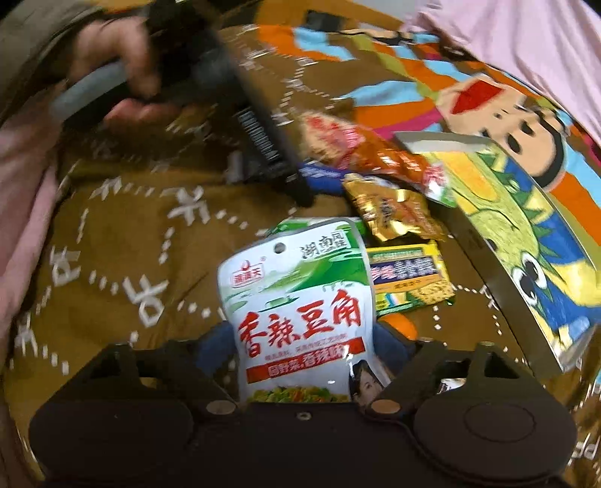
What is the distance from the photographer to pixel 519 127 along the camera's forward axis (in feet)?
1.31

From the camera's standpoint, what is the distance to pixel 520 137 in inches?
15.68

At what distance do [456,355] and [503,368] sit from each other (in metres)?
0.02

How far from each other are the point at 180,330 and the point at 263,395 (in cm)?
6.8

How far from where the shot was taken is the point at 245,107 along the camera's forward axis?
0.425 feet

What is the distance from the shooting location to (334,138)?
0.885ft

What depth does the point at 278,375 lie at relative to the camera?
11.4 centimetres

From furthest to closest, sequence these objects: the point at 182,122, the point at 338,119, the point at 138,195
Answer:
the point at 338,119 → the point at 182,122 → the point at 138,195

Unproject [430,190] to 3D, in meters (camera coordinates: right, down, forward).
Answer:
(0.127, -0.069, 0.258)

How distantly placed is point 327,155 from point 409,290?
6.14 inches

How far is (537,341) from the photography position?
0.586ft

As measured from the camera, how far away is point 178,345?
87mm

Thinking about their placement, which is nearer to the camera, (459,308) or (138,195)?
(138,195)

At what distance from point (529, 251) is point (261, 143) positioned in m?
0.36

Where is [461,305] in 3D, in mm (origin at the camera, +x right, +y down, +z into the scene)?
(135, 40, 213)

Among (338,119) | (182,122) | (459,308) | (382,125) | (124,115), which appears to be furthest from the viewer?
(382,125)

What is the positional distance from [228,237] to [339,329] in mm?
103

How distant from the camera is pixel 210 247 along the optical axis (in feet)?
0.58

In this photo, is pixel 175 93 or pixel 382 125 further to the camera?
pixel 382 125

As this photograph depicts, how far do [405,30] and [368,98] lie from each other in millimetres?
569

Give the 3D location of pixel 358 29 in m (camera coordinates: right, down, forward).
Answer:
(0.138, -0.578, 0.523)

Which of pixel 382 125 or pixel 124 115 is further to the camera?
pixel 382 125

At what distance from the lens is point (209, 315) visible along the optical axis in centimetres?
15.4
